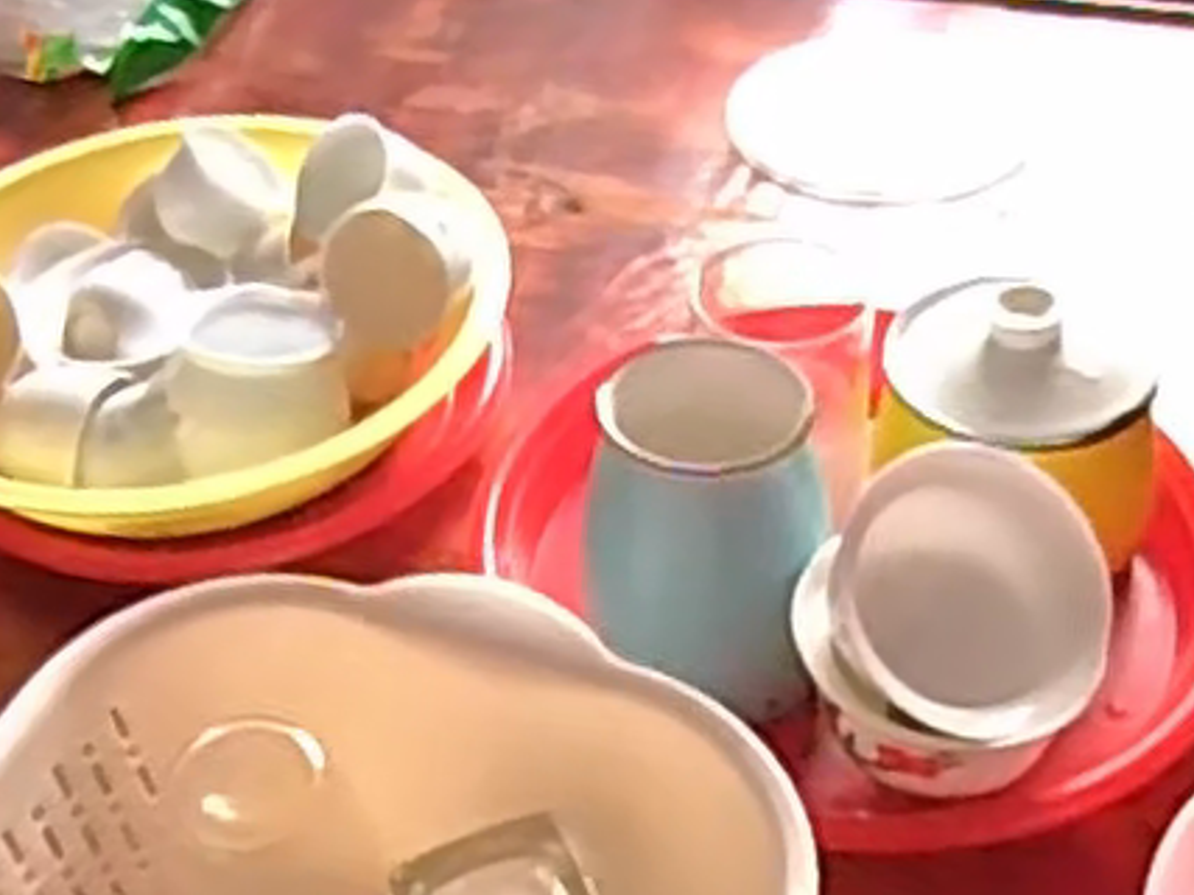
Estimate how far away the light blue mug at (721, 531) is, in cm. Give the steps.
Edges: (756, 343), (726, 709)
True span ~ 11.5 cm
Apparent span = sqrt((756 - 726)**2 + (709 - 343)**2) = 367 px
Focal length ~ 1860 px
Distance = focal length * true span / apparent span = 1860 * 11.5 / 367 = 58.3 cm
